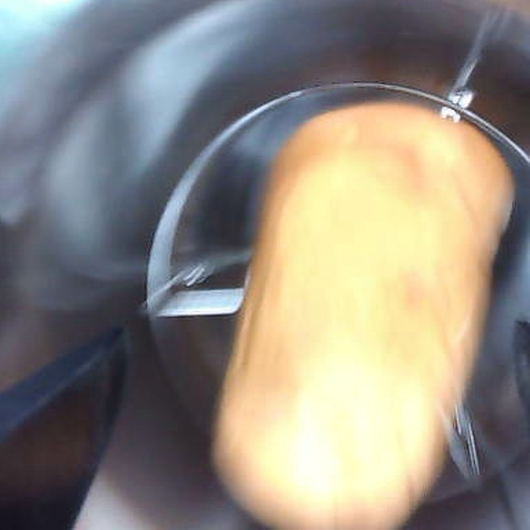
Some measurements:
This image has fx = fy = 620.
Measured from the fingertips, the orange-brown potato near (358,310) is 1.6 centimeters away.
